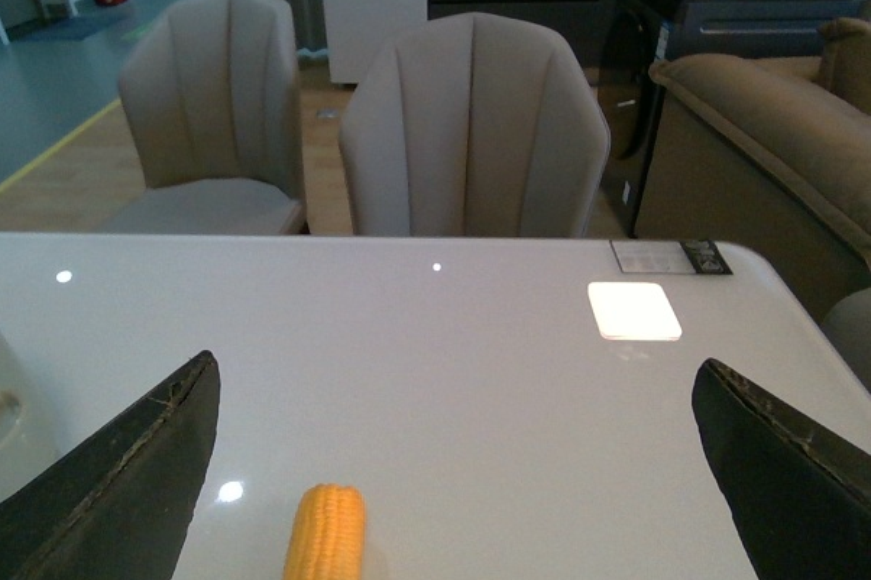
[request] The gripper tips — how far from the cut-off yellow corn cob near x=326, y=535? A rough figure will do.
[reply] ~31 cm.
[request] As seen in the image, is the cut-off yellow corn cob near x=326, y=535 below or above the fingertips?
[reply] Below.
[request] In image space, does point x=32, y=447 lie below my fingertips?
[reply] Yes.
